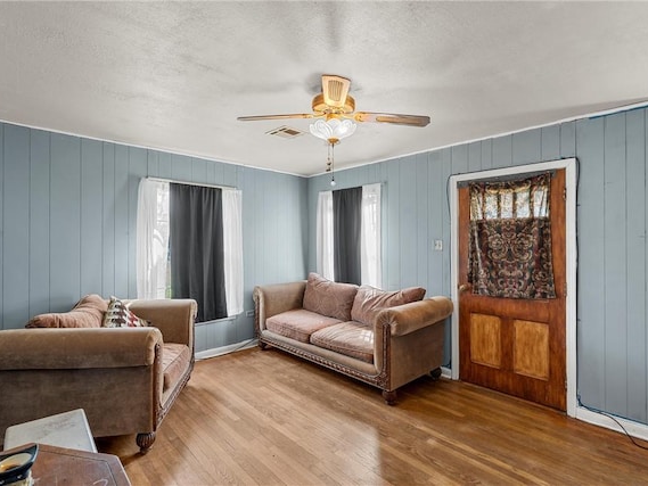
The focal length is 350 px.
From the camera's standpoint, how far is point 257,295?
14.7ft

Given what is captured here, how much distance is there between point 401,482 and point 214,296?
9.83ft

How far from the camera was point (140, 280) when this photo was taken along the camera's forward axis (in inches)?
146

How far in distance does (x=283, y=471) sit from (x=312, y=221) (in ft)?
12.1

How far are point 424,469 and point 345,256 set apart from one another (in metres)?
2.87

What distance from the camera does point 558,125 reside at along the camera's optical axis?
294 centimetres

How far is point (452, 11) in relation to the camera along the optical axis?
1.53 metres

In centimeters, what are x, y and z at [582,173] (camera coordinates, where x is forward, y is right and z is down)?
(283, 213, -57)

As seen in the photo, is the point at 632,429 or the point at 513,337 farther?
the point at 513,337

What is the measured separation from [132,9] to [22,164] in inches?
93.7

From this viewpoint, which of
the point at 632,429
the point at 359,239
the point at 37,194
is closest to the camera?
the point at 632,429

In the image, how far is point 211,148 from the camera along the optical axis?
3845 mm

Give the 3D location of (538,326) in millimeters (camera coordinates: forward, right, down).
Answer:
(3078, 1913, 744)

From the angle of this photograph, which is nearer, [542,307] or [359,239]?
[542,307]

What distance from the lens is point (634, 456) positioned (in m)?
2.30

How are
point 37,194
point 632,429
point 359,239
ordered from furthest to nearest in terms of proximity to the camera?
1. point 359,239
2. point 37,194
3. point 632,429

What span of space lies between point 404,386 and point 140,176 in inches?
139

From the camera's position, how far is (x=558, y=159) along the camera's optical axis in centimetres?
294

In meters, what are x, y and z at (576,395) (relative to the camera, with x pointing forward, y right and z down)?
(2.84, 2.09, 1.26)

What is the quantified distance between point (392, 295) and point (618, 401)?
2002mm

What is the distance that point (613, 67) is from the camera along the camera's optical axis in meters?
2.01

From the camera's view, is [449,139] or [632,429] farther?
[449,139]

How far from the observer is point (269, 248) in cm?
493
